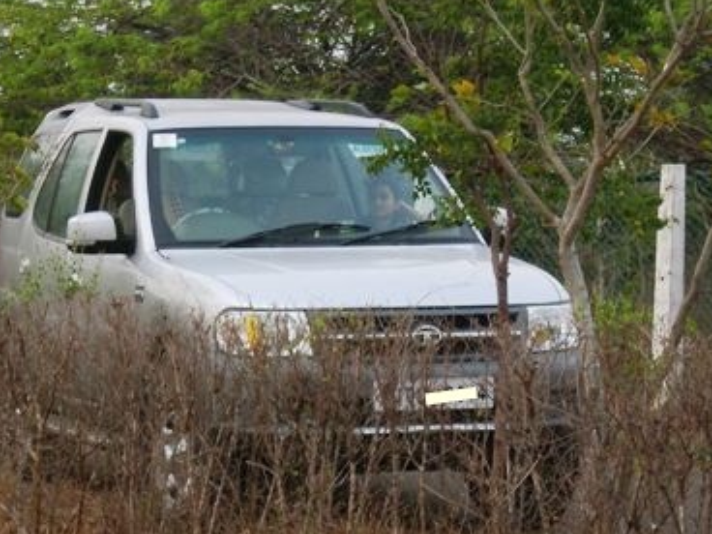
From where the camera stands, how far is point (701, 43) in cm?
1407

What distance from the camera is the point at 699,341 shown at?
33.1 feet

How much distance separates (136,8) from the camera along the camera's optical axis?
1309 inches

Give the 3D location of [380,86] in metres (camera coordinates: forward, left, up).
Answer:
(30.24, -0.19, 1.43)

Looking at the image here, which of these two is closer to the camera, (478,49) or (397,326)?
(397,326)

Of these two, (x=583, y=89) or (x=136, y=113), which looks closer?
(x=583, y=89)

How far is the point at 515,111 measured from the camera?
14847 mm

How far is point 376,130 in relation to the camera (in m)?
18.4

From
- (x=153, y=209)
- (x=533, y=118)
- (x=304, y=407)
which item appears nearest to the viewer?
(x=304, y=407)

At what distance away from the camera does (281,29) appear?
100 feet

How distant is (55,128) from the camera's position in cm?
2156

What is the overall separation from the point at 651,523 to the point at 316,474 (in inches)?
48.3

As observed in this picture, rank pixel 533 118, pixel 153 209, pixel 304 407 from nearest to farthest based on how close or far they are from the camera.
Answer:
pixel 304 407 → pixel 533 118 → pixel 153 209

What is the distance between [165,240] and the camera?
16842 mm

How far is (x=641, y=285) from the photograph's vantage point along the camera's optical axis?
2210cm

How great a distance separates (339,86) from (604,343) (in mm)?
19969

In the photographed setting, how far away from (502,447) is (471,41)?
7.97 meters

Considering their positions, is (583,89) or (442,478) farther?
(583,89)

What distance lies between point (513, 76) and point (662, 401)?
7.31 meters

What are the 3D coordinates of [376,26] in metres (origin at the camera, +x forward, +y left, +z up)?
(28.26, -0.15, 1.78)

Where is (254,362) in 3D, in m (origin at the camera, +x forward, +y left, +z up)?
(10.41, 0.28, -0.26)

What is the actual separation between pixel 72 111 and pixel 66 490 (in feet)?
36.2

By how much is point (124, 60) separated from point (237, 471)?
21405 millimetres
